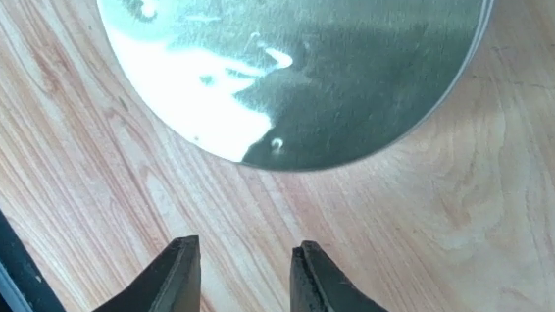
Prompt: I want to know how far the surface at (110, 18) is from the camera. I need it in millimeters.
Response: ~139 millimeters

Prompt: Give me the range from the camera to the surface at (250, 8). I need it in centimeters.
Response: ~13.0 centimeters

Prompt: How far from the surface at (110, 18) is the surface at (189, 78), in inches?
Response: ~0.9 inches

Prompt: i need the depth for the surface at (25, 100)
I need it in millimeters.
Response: ~237 millimeters

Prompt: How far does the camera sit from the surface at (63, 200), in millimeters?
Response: ~249 millimeters

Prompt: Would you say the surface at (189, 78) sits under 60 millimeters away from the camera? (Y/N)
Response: N

